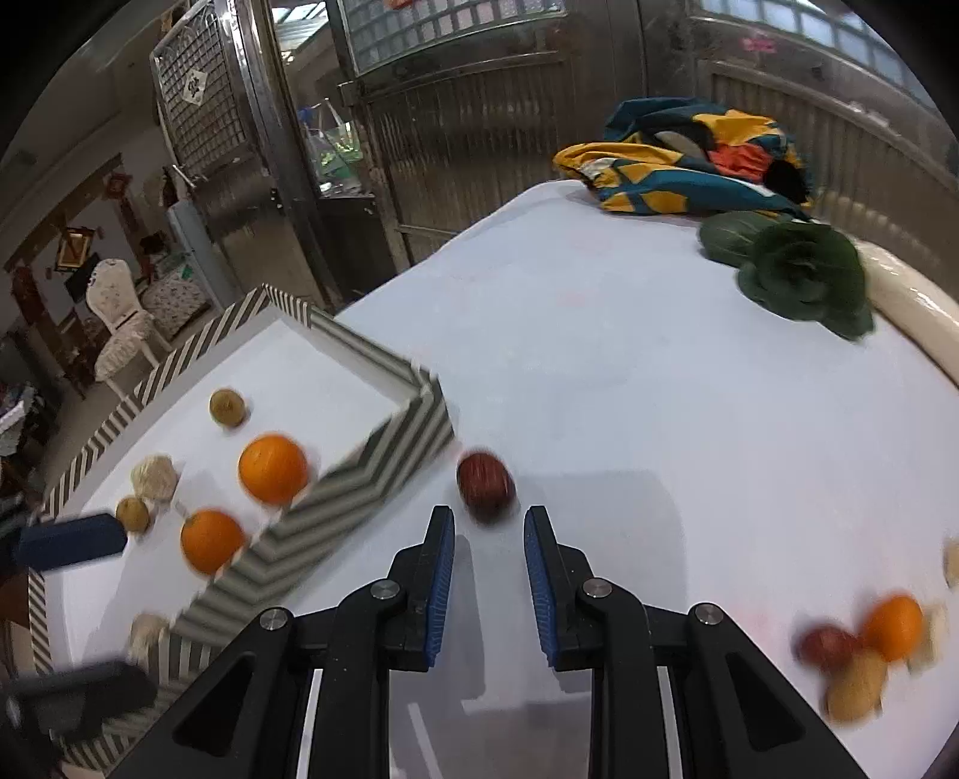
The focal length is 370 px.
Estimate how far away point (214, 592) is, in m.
0.095
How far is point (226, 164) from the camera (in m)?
1.149
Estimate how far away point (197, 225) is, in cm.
157.6
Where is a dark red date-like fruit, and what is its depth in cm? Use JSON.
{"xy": [486, 486], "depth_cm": 12.9}
